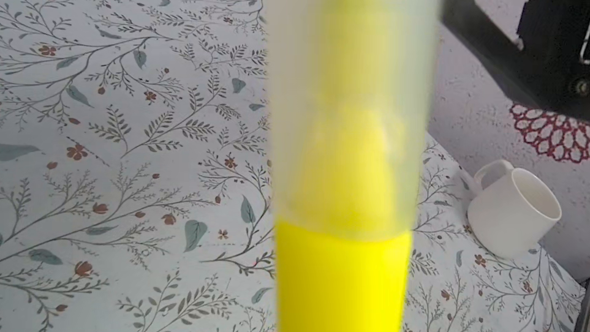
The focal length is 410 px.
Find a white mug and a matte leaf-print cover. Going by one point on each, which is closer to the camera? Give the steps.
White mug: at (514, 209), depth ≈ 52.9 cm
Matte leaf-print cover: at (29, 257), depth ≈ 29.4 cm
Compare the depths: 29.4 < 52.9
Closer to the camera: matte leaf-print cover
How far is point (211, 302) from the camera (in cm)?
33.3
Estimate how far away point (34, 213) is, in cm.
31.5
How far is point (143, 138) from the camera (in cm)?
40.4
